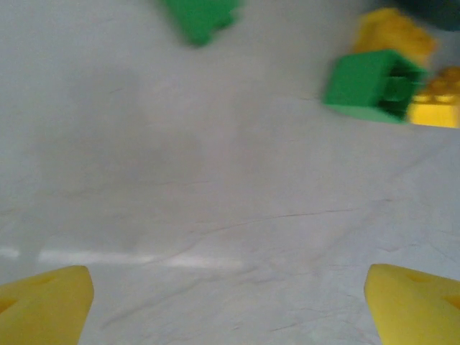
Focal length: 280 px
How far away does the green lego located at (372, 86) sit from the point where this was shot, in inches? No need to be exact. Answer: 6 inches
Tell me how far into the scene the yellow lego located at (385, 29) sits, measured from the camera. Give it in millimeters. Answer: 166 millimeters
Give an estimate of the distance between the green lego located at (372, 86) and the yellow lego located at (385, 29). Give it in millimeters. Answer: 44 millimeters
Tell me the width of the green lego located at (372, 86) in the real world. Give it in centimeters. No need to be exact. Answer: 5 centimeters
